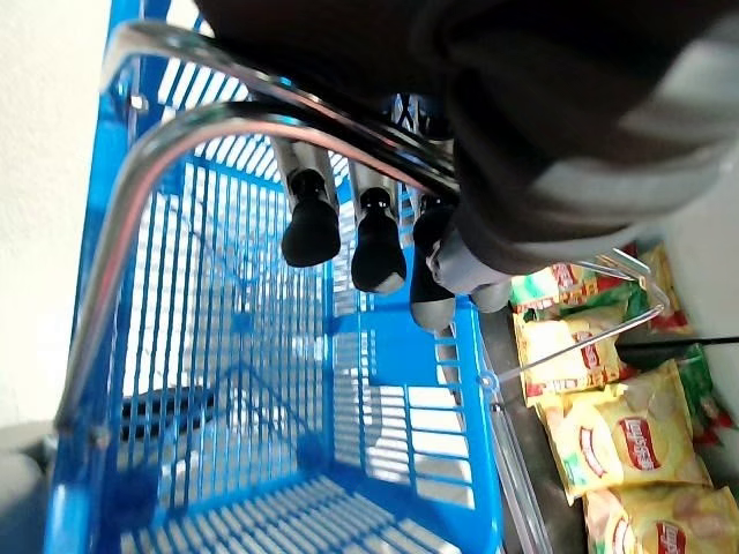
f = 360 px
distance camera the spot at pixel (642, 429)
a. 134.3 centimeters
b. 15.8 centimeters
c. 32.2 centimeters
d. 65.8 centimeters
d. 65.8 centimeters

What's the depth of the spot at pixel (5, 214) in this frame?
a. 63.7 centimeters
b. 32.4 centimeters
a. 63.7 centimeters

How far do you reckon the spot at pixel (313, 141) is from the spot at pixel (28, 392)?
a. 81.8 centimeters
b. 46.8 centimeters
a. 81.8 centimeters

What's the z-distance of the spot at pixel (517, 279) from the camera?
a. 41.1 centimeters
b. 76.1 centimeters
b. 76.1 centimeters

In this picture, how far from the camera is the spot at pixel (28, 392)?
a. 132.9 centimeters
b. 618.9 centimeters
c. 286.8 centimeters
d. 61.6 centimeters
d. 61.6 centimeters

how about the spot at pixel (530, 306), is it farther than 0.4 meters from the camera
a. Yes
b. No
a. Yes

